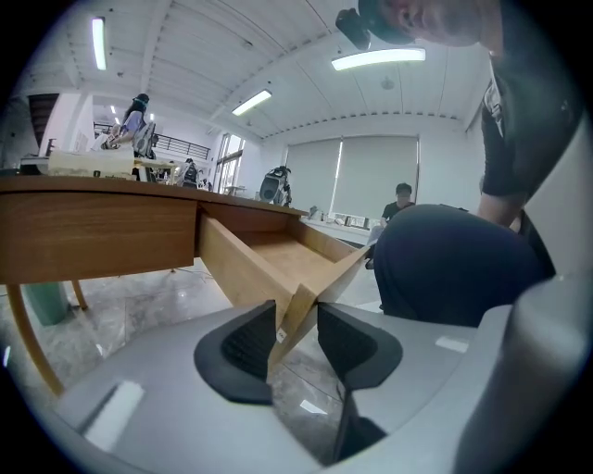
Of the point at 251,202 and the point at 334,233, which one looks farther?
the point at 334,233

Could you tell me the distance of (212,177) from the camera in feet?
22.881

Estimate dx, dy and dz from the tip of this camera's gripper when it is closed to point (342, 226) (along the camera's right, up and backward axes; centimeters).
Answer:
(103.2, 22.7, -296.8)

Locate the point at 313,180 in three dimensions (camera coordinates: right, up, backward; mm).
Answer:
(469, 1458, -3677)

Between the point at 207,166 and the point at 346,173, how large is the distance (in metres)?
8.341

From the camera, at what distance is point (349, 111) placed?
2.482 m

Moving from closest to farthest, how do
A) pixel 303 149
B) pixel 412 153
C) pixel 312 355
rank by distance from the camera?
pixel 312 355
pixel 412 153
pixel 303 149

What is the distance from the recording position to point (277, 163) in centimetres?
419.5

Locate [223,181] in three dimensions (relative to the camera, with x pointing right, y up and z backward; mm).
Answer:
(-3649, 2621, -6320)

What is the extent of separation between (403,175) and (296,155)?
2.968 metres

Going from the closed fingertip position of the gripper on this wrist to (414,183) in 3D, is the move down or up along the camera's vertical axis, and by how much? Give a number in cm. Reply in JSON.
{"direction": "up", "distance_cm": 109.2}

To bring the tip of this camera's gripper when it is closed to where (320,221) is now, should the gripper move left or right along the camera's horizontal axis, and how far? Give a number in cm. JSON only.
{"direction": "right", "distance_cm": 57.6}

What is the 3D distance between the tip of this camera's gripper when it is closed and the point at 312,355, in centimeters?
46.1

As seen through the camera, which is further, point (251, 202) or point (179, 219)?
point (251, 202)

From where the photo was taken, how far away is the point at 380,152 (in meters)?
2.649

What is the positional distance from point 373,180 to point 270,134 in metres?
3.725

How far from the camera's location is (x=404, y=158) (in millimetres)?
2353

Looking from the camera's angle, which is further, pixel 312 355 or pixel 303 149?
pixel 303 149

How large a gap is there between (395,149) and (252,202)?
3629 millimetres

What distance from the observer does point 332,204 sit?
3.405 m

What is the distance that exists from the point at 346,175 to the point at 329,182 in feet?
1.516

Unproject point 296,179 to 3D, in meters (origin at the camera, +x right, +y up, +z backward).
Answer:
(0.013, 1.634, -3.986)

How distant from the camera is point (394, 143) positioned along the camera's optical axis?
2434 mm

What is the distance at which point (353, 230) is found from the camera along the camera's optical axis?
9.665 ft

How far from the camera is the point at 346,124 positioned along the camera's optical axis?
2.840 metres

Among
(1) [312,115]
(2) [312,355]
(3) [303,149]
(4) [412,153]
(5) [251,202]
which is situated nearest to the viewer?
(5) [251,202]

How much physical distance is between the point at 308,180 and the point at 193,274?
3.634 meters
